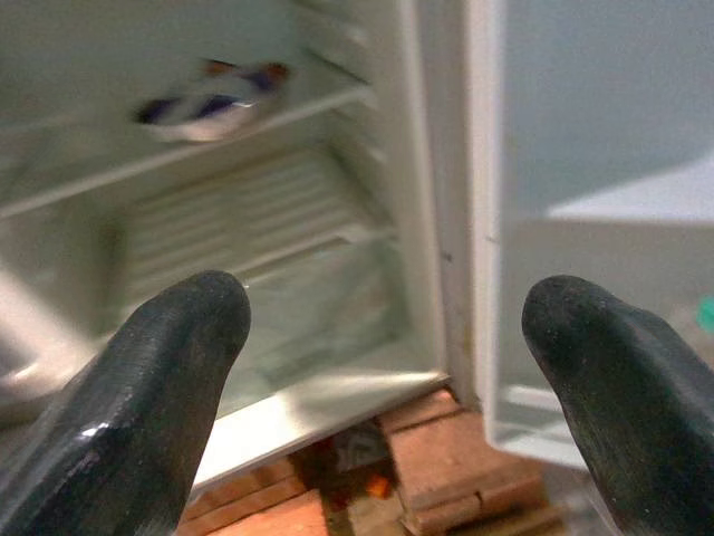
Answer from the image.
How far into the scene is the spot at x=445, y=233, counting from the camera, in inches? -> 14.7
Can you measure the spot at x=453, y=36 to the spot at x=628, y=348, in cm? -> 25.3
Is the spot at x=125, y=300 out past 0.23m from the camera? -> yes
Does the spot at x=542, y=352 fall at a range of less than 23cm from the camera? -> yes
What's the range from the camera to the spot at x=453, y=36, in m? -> 0.272
